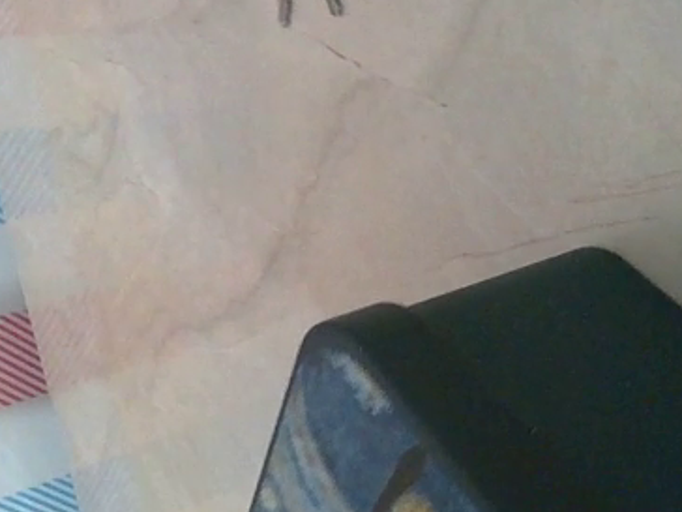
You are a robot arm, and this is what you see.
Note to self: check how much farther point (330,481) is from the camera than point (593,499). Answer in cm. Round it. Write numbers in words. three centimetres
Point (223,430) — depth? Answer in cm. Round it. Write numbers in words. thirty-six centimetres
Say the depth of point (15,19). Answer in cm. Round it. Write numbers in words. forty-nine centimetres
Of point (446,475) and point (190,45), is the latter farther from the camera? yes
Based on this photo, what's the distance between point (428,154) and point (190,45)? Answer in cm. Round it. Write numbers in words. fourteen centimetres
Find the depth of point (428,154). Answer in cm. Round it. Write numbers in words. twenty-one centimetres
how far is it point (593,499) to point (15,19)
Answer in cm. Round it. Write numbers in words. fifty centimetres
